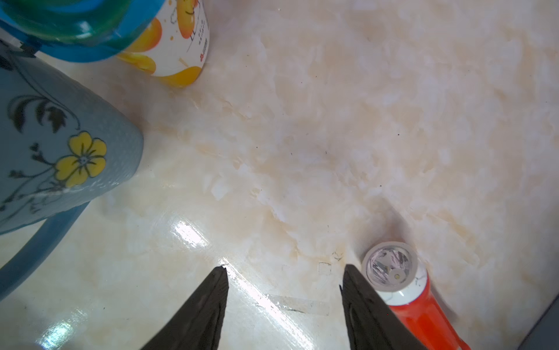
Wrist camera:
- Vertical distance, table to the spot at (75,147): 8 centimeters
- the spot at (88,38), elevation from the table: 10 centimeters
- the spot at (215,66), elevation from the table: 0 centimeters
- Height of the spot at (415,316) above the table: 3 centimeters
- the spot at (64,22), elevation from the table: 10 centimeters
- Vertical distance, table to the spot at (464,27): 0 centimeters
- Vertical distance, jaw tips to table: 8 centimeters
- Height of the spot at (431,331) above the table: 3 centimeters
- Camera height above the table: 17 centimeters
